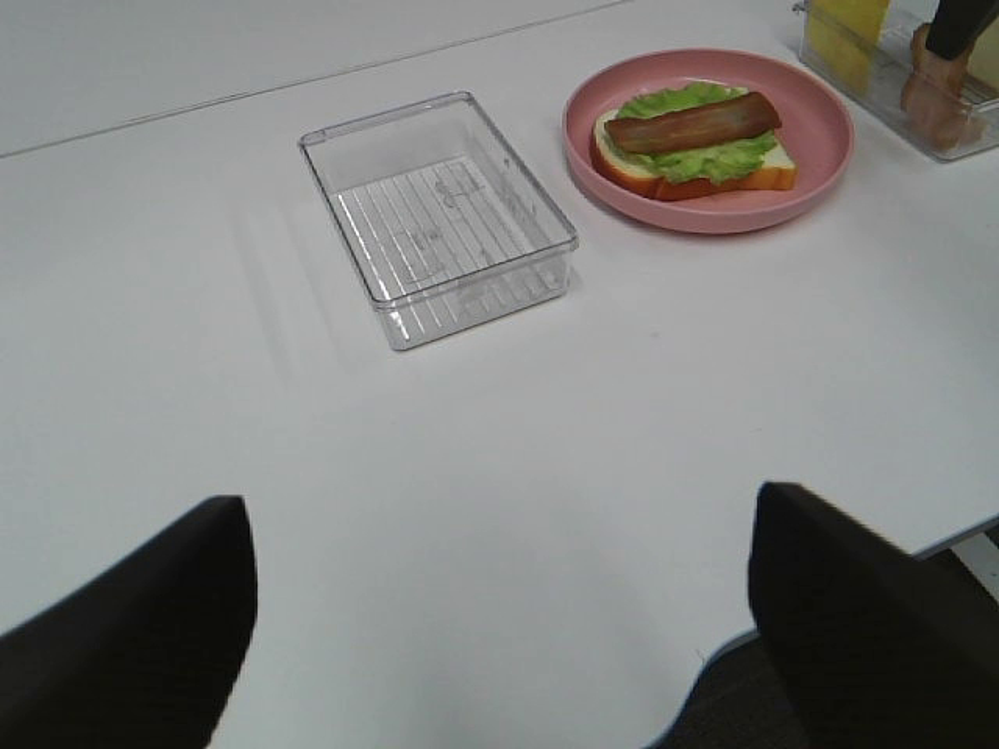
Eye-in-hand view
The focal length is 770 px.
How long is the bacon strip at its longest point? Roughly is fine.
Roughly 123mm.
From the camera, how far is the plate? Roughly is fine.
582mm from the camera.
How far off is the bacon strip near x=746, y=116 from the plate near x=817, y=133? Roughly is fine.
The distance is about 62mm.
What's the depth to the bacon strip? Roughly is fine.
564mm, roughly.
